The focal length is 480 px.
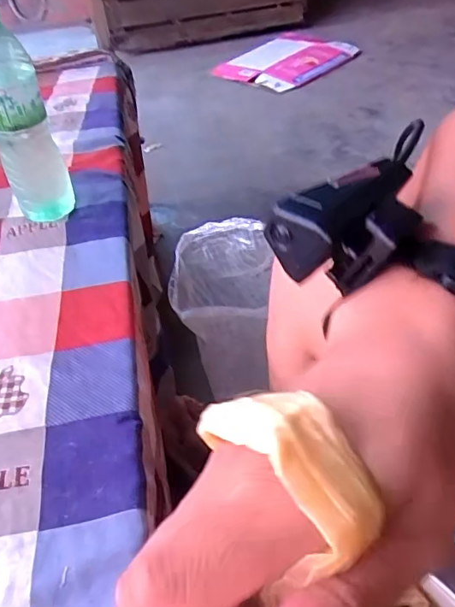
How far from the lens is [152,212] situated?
3.925ft

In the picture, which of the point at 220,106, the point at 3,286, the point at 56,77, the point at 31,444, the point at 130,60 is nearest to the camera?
the point at 31,444

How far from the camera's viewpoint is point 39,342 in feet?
1.369

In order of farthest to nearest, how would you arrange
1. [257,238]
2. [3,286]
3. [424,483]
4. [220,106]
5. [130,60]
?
[130,60] → [220,106] → [257,238] → [3,286] → [424,483]

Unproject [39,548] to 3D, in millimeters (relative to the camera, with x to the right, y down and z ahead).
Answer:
(-118, 154, 292)

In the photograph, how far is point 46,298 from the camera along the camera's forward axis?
45.7 cm

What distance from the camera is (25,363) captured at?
399mm

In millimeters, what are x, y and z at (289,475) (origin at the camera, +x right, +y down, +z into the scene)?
(15, 43, 118)

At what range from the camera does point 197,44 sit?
198.0 centimetres

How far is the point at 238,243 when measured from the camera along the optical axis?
1.792 ft

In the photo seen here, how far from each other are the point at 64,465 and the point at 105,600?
3.81 inches

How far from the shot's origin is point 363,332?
183 mm

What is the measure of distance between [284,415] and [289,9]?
2.225m

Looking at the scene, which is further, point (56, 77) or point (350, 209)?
point (56, 77)

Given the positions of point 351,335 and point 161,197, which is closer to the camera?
point 351,335

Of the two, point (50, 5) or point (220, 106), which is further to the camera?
point (220, 106)

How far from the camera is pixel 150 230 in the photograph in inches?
45.04

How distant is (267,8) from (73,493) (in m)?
2.120

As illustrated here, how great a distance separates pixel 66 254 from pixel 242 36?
186.0cm

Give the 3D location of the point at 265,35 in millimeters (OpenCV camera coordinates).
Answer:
(155, -1100, 2030)

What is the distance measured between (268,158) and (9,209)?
37.64 inches

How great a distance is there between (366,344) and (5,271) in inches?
16.53

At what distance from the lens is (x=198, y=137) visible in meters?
1.538
